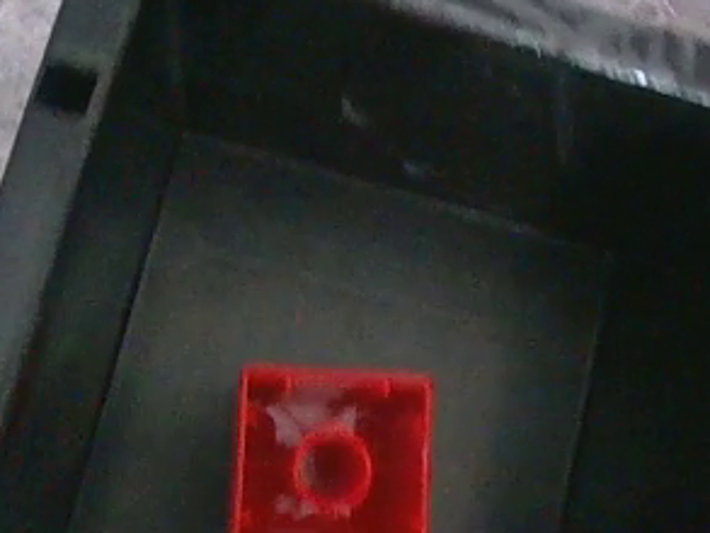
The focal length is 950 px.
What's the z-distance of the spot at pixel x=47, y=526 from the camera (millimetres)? 160 mm
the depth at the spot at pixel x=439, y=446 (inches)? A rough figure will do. 8 in
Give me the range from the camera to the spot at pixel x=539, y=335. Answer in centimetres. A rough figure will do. 20 cm
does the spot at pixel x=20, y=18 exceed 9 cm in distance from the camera Yes
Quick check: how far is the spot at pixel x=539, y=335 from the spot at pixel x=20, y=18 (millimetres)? 130 mm
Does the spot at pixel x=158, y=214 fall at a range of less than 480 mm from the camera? Yes
